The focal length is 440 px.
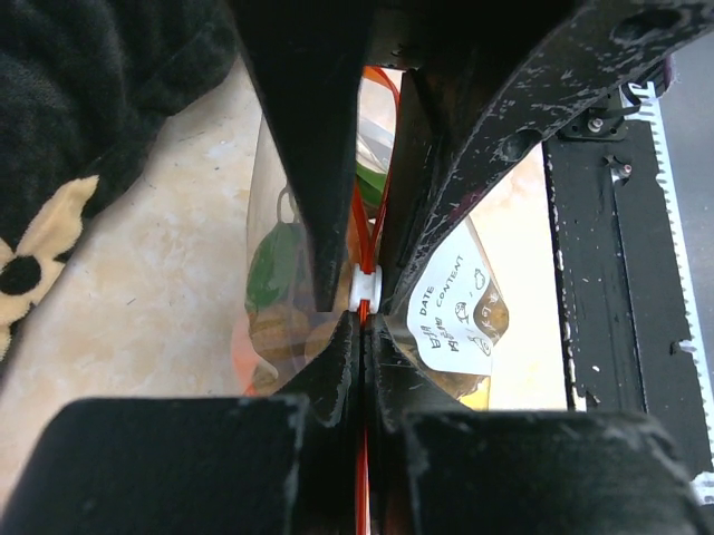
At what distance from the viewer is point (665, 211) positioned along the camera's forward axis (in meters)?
0.415

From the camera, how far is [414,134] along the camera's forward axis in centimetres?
11.2

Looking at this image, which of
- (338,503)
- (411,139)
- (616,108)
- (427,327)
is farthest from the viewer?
(616,108)

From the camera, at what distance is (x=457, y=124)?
0.291 feet

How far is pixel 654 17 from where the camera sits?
59 millimetres

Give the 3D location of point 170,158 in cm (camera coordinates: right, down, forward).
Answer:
(-16.8, -9.6, 37.9)

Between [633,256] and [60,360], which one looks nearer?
[60,360]

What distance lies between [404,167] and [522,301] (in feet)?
0.974

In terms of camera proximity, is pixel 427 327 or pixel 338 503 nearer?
pixel 338 503

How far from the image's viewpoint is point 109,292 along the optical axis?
0.345 meters

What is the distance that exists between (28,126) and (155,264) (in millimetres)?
129

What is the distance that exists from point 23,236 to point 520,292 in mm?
381

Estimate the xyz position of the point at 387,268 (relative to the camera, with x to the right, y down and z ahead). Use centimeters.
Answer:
(0.8, 0.0, 13.6)

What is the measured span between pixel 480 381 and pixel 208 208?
280mm

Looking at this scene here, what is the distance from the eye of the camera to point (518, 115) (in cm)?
8.0

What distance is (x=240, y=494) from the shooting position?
0.030 m

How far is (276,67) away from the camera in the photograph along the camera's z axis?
0.069 meters
